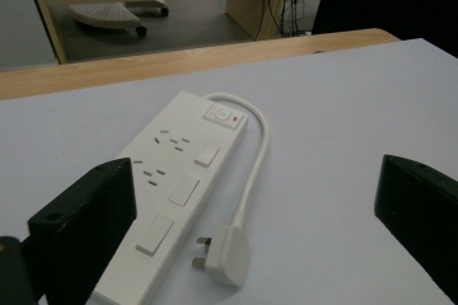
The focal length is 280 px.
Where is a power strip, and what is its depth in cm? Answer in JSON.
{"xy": [180, 150], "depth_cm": 25.8}
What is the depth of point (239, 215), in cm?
21.6
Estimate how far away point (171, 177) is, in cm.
23.6
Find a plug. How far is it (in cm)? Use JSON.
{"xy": [225, 263], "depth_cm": 18.3}
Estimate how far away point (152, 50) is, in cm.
154.9
